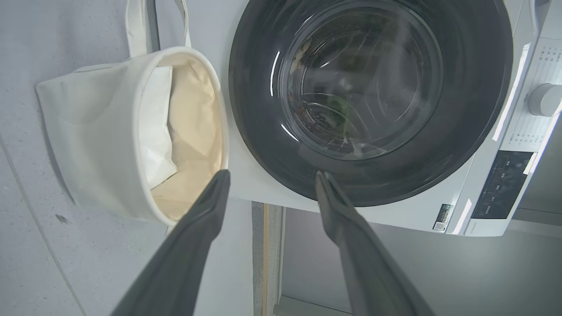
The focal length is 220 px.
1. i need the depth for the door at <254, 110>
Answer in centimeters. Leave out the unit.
44.6
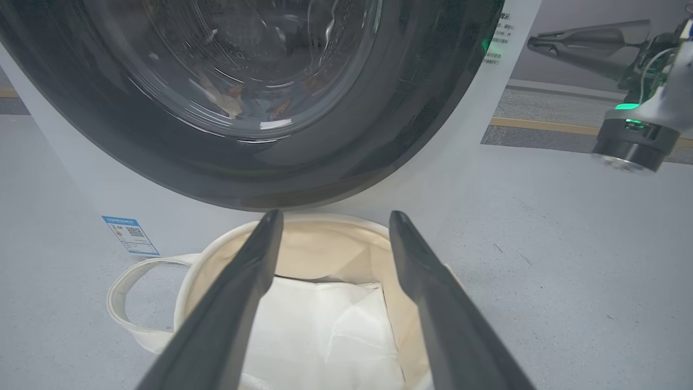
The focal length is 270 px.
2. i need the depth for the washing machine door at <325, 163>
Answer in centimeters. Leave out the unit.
32.7
